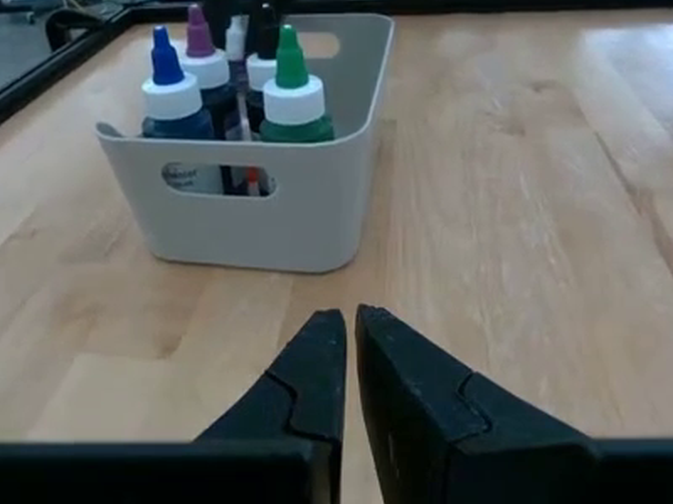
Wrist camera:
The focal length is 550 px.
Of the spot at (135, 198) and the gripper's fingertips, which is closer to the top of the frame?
the spot at (135, 198)
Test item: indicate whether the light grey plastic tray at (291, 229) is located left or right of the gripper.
left
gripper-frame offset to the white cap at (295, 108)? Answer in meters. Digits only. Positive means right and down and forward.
-0.010, -0.023, 0.143
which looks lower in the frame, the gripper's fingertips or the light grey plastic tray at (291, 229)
the gripper's fingertips
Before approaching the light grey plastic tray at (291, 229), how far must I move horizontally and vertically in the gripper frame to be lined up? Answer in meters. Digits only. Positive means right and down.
-0.012, 0.038
